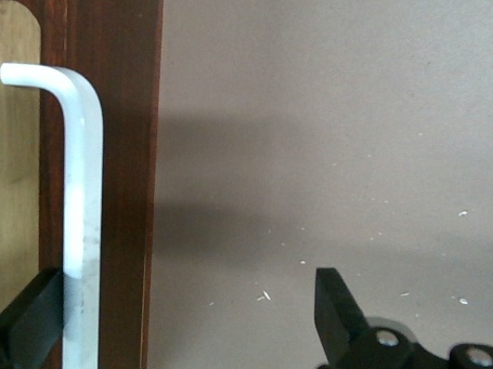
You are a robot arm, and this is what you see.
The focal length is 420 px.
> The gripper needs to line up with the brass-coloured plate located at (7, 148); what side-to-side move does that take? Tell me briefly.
Around 6.6cm to the left.
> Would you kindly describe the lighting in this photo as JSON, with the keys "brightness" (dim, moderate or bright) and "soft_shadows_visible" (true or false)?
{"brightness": "moderate", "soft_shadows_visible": true}
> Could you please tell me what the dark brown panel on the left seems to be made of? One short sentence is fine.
It seems to be made of wood, or something with a wood-like finish.
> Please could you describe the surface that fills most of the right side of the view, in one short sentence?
It is a plain greyish surface with small pale specks scattered on it.
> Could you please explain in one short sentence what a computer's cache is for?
A cache keeps frequently used data close at hand so that it can be fetched more quickly.
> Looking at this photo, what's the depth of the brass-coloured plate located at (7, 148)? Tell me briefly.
Its depth is about 15.1cm.
